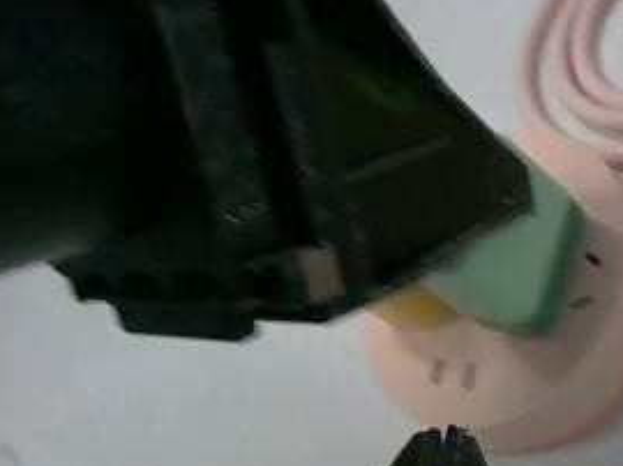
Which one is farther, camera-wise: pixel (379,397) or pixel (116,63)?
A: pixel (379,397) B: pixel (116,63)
A: pixel (379,397)
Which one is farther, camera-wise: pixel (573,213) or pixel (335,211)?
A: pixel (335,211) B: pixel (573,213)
B: pixel (573,213)
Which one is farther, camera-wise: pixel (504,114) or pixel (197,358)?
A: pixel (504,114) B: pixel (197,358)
B: pixel (197,358)
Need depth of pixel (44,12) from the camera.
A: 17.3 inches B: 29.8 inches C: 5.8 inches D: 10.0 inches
C: 5.8 inches
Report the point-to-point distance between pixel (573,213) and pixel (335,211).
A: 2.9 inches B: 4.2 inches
B: 4.2 inches
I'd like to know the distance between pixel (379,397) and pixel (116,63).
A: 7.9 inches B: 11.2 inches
A: 7.9 inches
